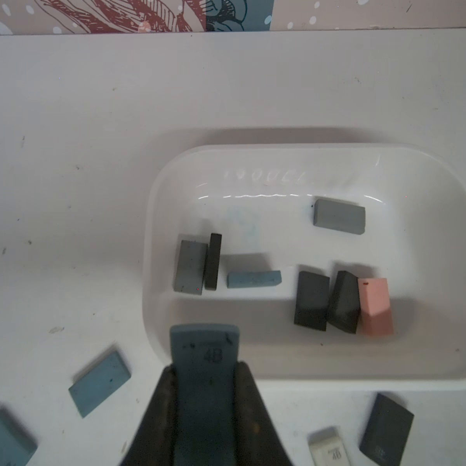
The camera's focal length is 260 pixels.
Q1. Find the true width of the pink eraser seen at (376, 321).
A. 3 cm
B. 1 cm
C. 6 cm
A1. A

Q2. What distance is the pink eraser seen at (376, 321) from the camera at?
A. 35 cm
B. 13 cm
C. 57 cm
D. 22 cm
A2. D

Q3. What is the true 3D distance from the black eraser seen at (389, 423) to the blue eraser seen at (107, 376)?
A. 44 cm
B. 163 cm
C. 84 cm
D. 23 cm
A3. D

